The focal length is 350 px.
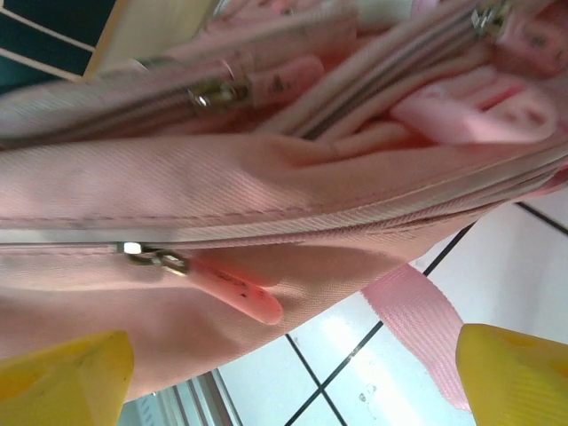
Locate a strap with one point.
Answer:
(417,321)

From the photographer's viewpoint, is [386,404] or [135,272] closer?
[135,272]

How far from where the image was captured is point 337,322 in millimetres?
286

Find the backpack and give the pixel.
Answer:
(266, 186)

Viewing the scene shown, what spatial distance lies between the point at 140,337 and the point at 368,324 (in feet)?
0.667

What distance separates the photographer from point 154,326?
102mm

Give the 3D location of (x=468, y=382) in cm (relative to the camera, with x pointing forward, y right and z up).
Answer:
(8.7, 4.6, -4.2)

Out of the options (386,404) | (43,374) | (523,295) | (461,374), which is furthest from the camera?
(386,404)

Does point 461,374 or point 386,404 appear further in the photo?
point 386,404

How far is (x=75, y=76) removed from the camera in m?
0.571

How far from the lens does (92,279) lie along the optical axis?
92 millimetres

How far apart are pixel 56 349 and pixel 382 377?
0.230 m

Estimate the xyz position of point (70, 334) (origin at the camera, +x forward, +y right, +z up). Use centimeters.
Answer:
(9.9, -6.1, -3.4)

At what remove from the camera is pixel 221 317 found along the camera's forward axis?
4.11 inches

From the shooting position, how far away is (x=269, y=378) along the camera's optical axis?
0.323 meters

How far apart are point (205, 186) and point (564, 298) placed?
0.214 meters

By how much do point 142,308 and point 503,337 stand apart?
0.306ft

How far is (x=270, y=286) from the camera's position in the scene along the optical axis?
0.100 meters

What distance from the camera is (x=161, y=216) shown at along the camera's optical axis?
0.263ft
